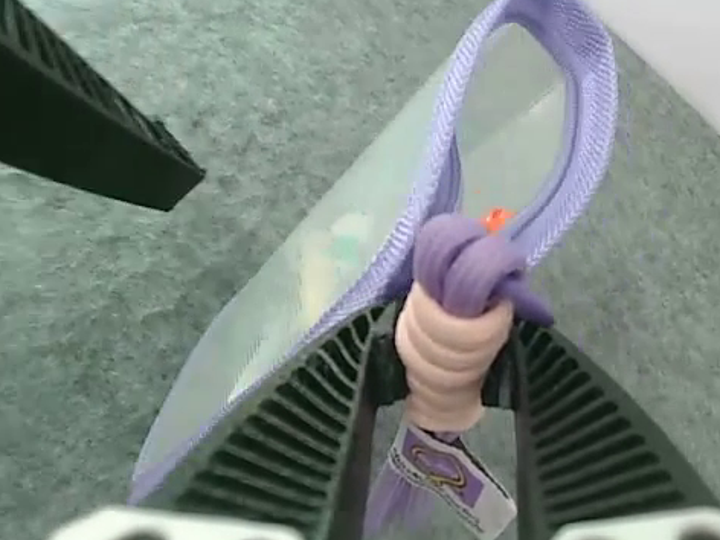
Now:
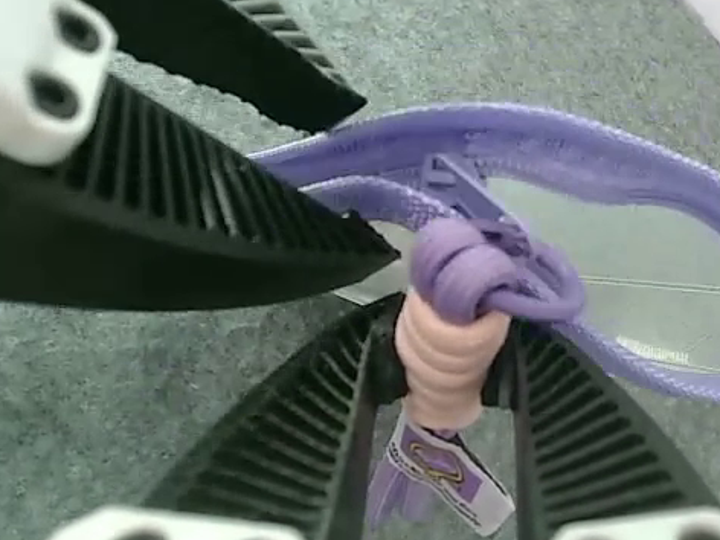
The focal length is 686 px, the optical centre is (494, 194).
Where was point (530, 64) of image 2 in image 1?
[408, 38]
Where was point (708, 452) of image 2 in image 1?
[622, 370]
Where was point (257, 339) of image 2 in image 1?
[169, 327]
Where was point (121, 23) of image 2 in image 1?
moved
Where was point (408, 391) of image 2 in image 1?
on the gripper
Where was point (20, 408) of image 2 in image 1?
out of view
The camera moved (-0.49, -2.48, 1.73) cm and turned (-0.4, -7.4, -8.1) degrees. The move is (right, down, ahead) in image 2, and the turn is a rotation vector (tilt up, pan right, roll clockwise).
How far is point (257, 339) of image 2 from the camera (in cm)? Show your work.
Same point in image 1: (169, 327)
Lens distortion: small
Without the rotation = (169, 327) rotated by (0.4, 7.4, 8.1) degrees = (258, 277)
Shift in y = 277 - 339 = -62 px
Pixels from centre = 277 - 194 = 83 px
Depth = (focal length · move down - pixels from centre · move ahead) / shift = (686 · (-2.48) - 83 · 1.73) / (-62) = (-1701.28 - 143.59) / (-62) = -1844.87 / (-62) = 29.8 cm
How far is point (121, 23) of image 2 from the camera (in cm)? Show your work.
Same point in image 1: it moved, so can't triangulate
Depth ≈ 11.1 cm
